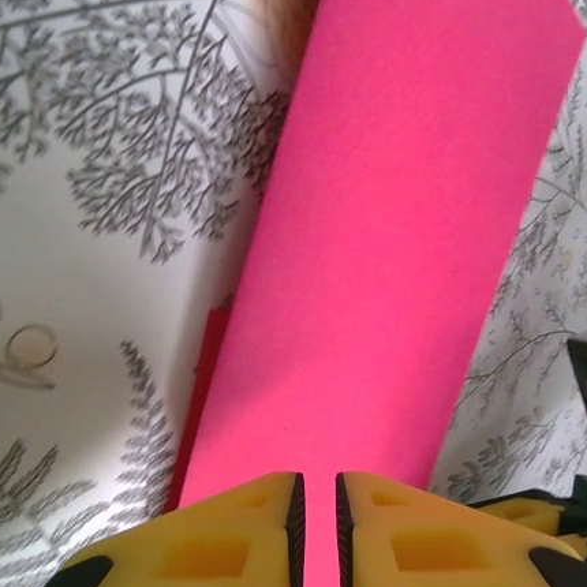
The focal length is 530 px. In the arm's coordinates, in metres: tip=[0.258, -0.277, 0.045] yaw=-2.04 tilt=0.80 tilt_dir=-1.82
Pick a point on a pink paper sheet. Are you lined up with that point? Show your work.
Pink paper sheet: pixel (434, 77)
Where the gripper would land, going straight down: (229, 438)
Error right in the picture: about 0.059 m
Error up in the picture: about 0.074 m
Picture right, in the arm's axes = (cos(yaw), sin(yaw)) = (cos(-2.04), sin(-2.04)) = (-0.452, -0.892)
Picture up, in the arm's axes = (-sin(yaw), cos(yaw)) = (0.892, -0.452)
Move = error right * picture right + error up * picture up = 0.059 * (-0.452, -0.892) + 0.074 * (0.892, -0.452) = (0.039, -0.086) m
New position = tip + move = (0.258, -0.277) + (0.039, -0.086) = (0.297, -0.363) m
Distance to move = sqrt(0.039^2 + (-0.086)^2) = 0.094 m
Lined up (within 0.02 m)? 0.094 >= 0.02, so no
